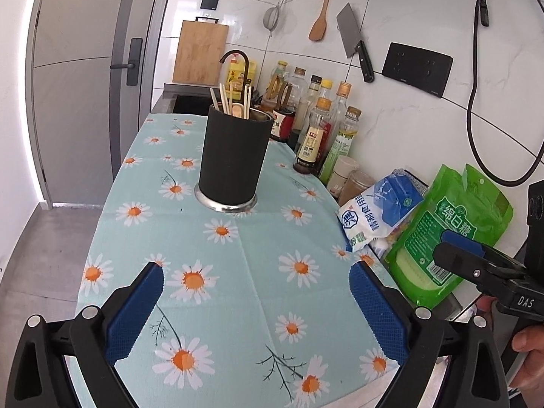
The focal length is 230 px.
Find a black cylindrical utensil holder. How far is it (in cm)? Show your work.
Position in the image: (234, 161)
Endpoints: (203, 153), (262, 164)
Span in pixels = sqrt((262 - 203)**2 + (164 - 153)**2) = 60 px
Physical span ~ 9.9 cm
Depth = focal length * physical span / span in pixels = 230 * 9.9 / 60 = 38.0 cm
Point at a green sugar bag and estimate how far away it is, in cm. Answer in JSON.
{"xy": [422, 237], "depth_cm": 30.8}
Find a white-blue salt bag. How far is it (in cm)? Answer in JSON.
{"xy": [378, 211], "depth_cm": 39.2}
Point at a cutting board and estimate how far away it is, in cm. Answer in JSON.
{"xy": [200, 52], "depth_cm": 103.5}
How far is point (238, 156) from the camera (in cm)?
34.8
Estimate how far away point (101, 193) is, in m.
1.39
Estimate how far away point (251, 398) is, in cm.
16.5
